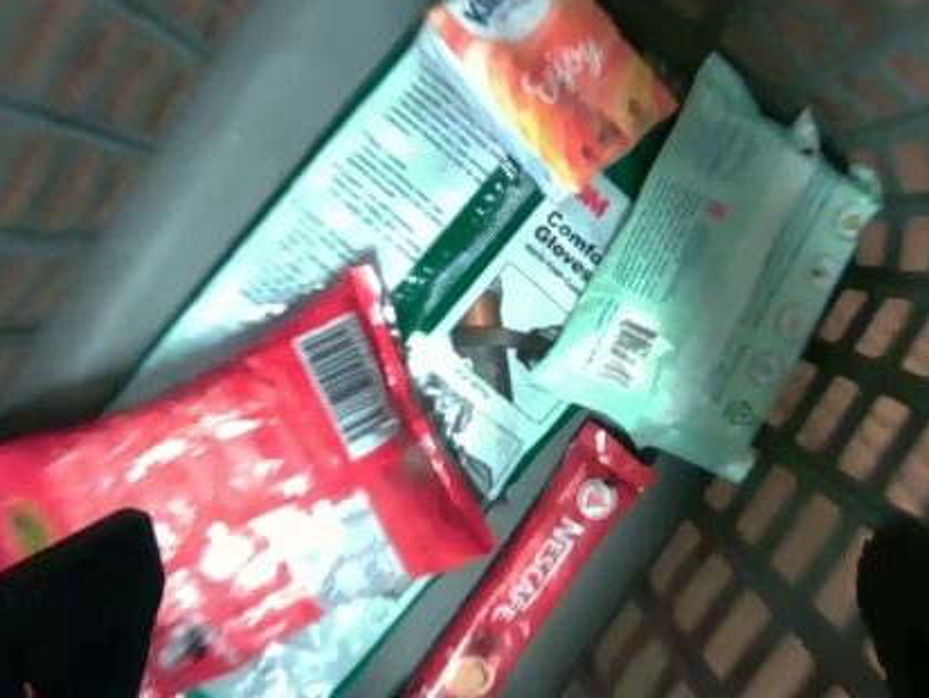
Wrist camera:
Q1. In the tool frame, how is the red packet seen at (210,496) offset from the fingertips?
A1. Left: 92 mm / down: 86 mm / forward: 107 mm

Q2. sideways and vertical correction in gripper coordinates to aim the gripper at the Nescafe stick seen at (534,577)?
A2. Right: 12 mm / down: 146 mm

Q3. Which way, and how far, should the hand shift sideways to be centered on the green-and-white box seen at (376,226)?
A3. Left: 45 mm

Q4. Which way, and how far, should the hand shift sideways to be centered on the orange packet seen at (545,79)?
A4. Right: 13 mm

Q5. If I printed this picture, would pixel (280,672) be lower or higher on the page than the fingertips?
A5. Lower

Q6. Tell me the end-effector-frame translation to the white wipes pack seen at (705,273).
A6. Right: 70 mm / down: 33 mm / forward: 161 mm

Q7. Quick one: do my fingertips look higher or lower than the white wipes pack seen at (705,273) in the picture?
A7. Lower

